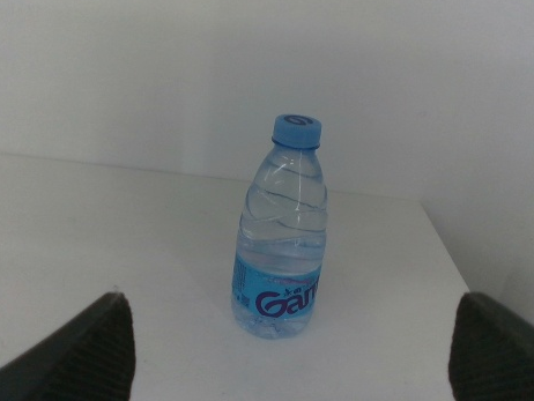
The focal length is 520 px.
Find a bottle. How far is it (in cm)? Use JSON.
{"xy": [280, 251], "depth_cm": 35.7}
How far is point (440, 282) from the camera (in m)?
0.50
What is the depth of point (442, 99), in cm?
60.0
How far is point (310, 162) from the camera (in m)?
0.35
